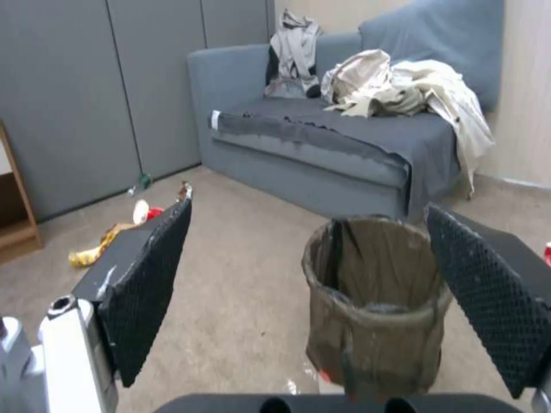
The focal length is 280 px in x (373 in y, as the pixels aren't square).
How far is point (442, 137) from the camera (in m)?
1.000
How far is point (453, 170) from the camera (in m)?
1.103
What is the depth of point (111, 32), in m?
1.482
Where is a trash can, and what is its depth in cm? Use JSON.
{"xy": [381, 296], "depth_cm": 61.2}
